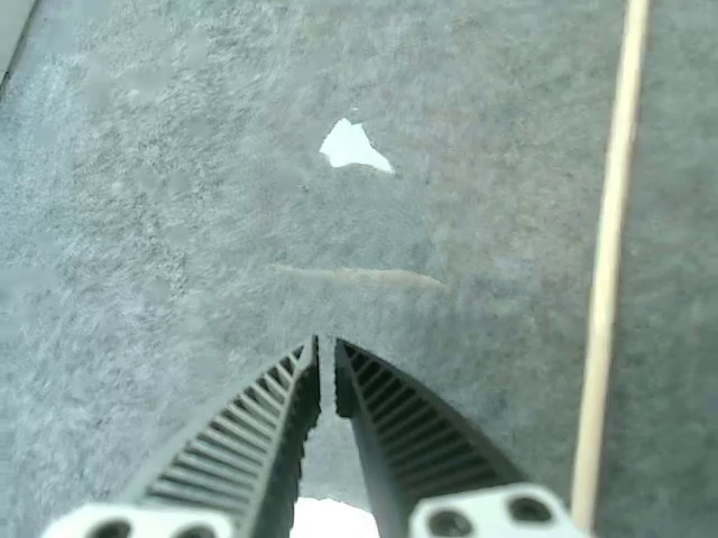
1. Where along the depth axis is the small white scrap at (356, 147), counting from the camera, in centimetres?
About 19.3 cm.
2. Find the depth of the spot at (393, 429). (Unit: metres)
It's 0.096 m away.
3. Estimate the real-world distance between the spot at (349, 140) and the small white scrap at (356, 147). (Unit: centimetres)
About 0.4 cm, straight-line.
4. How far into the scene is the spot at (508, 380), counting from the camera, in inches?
It's roughly 6.2 in from the lens.
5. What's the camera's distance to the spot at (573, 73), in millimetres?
I'd estimate 178 mm.
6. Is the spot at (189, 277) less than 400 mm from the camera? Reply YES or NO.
YES
